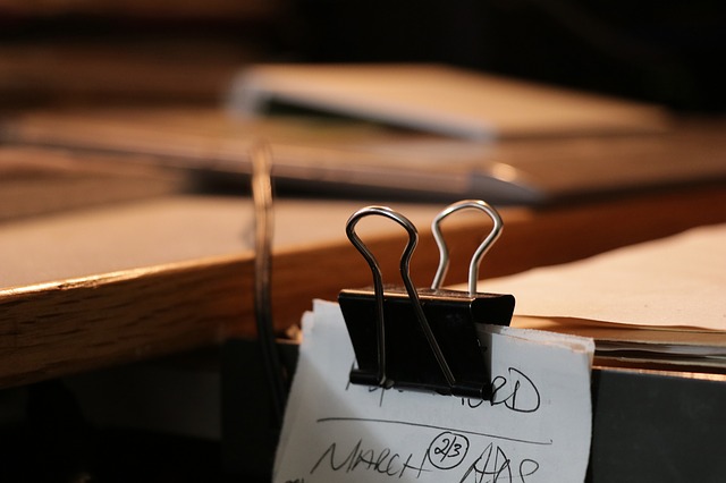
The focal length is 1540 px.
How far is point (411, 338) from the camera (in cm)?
28.8
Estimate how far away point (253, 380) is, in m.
0.320
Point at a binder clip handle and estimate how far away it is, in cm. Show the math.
Location: (380, 295)
Edges: (378, 206), (391, 386)
Size in pixels = √((391 - 378)² + (386 - 206)²) = 180 px
Physical size ≈ 3.3 cm
Depth = focal length · physical size / size in pixels = 1540 · 3.3 / 180 = 28.2 cm
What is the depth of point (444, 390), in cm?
28.7
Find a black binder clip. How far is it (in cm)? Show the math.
Location: (422, 318)
Edges: (406, 218), (427, 390)
Size in pixels = √((427 - 406)² + (390 - 218)²) = 173 px
Physical size ≈ 3.2 cm
Depth = focal length · physical size / size in pixels = 1540 · 3.2 / 173 = 28.5 cm
